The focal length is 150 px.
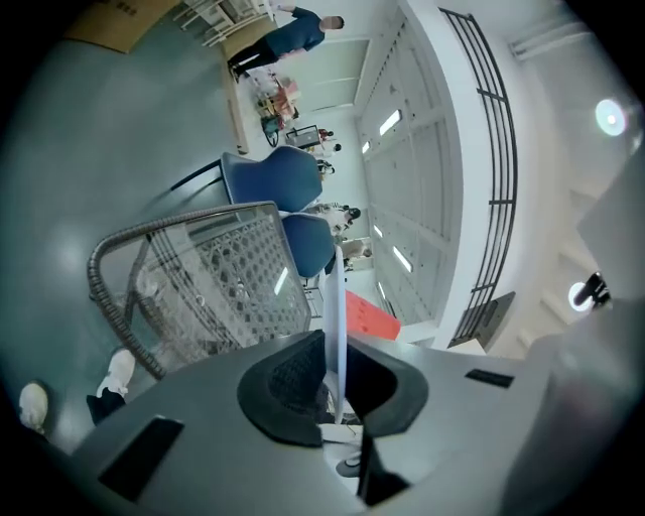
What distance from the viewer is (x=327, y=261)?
1029 millimetres

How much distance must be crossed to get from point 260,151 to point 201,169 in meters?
2.326

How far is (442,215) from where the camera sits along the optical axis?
2088 mm

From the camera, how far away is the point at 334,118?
186.60 inches

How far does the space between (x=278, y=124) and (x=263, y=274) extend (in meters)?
3.454

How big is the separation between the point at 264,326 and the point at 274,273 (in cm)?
18.8

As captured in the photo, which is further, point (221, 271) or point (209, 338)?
point (221, 271)

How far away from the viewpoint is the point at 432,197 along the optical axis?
2.225 metres

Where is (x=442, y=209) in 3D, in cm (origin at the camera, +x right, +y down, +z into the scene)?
(191.9, -76.1, 204.5)

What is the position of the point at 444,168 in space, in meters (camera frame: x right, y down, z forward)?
(1.779, -1.290, 1.716)

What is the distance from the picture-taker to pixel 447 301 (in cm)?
193.1

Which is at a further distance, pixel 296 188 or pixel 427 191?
pixel 427 191

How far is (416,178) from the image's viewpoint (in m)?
2.525

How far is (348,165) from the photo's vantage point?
18.475 ft

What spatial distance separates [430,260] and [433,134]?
228.8 centimetres

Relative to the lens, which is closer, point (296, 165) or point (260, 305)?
point (260, 305)

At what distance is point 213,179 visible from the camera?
95.7 centimetres

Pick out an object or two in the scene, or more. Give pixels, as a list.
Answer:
- watermelon (371,314)
- plate (335,312)
